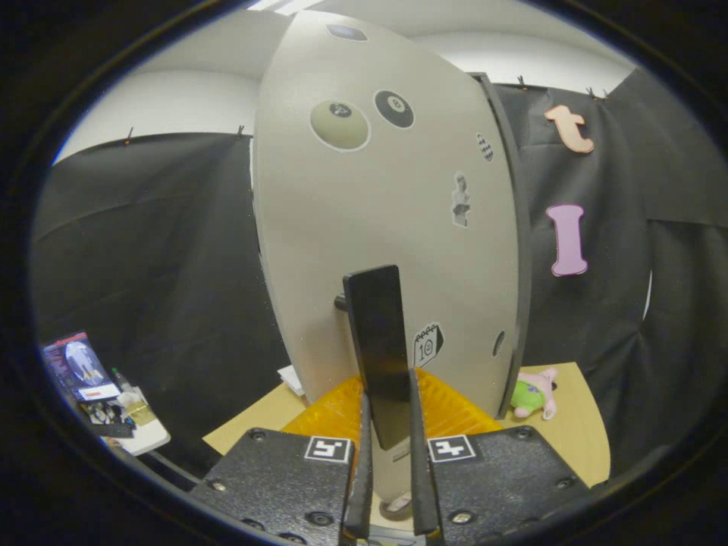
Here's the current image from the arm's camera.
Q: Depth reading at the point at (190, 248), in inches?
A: 33.0
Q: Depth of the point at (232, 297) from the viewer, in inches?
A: 37.6
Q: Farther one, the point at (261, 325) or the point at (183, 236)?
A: point at (261, 325)
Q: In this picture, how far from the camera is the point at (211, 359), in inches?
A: 34.6
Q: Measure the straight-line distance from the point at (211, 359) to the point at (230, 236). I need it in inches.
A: 24.2
